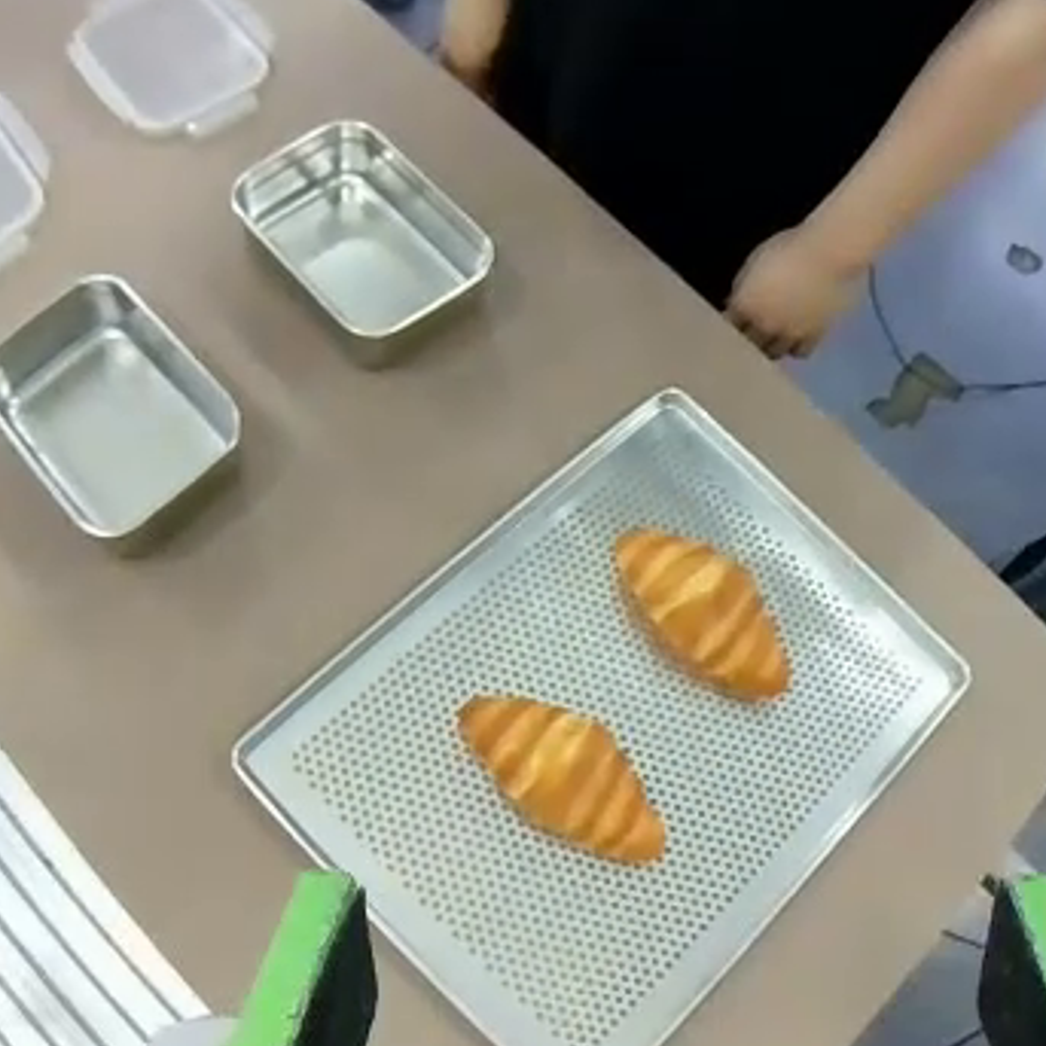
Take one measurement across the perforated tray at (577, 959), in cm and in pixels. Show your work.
True size ≈ 30.6 cm
Edges: (444, 567), (780, 904)
Apparent size = √((780 − 444)² + (904 − 567)²) = 476 px
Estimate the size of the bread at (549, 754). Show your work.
True size ≈ 12.3 cm
Edges: (507, 696), (628, 861)
Apparent size = √((628 − 507)² + (861 − 696)²) = 205 px
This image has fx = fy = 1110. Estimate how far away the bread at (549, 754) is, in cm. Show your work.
Depth = focal length × true size / apparent size = 1110 × 12.3 / 205 = 66.6 cm
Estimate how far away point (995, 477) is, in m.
1.946
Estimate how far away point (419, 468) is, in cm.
73.7
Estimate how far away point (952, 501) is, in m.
1.904
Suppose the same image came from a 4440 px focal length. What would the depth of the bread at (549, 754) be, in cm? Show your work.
Depth = focal length × true size / apparent size = 4440 × 12.3 / 205 = 266.4 cm
